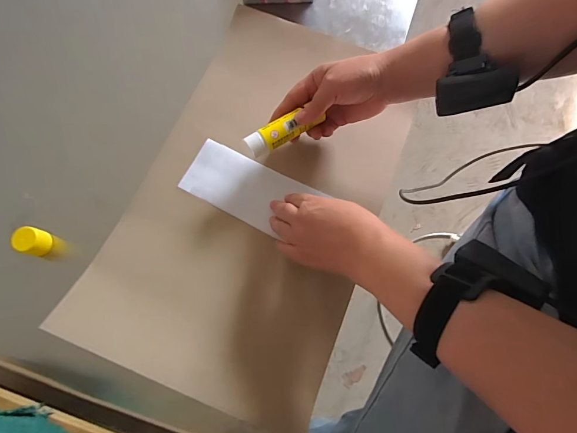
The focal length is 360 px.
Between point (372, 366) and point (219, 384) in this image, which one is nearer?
point (219, 384)

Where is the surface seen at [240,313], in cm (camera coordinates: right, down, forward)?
(-5.5, 11.1, 40.9)

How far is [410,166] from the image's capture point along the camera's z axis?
0.981 metres

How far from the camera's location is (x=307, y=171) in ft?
1.575

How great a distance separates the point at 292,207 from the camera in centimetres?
39.5

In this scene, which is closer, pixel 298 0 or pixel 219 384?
pixel 219 384

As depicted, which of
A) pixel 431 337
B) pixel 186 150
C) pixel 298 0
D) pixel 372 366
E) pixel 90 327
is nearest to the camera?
pixel 431 337

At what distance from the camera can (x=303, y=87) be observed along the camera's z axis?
42.2cm

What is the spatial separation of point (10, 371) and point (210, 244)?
0.266 m

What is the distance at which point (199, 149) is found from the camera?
1.580 ft

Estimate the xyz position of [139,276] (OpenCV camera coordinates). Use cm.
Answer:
(-17.4, 7.0, 41.3)

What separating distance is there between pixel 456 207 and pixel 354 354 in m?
0.473

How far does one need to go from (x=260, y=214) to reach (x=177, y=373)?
0.201 meters

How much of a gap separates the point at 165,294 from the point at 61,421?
146 millimetres

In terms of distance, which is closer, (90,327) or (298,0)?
(90,327)

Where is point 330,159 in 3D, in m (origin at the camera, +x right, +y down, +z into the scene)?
(0.056, -0.078, 0.487)

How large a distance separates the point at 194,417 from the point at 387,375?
24.7 centimetres

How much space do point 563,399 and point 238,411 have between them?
0.915 feet

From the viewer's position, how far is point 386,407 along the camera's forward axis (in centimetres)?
36.1

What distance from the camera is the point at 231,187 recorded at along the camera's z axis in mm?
461

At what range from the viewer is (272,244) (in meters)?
0.439

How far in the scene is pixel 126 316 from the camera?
1.287ft

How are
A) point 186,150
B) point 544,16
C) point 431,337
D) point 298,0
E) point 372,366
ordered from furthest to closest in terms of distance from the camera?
point 372,366, point 298,0, point 186,150, point 544,16, point 431,337
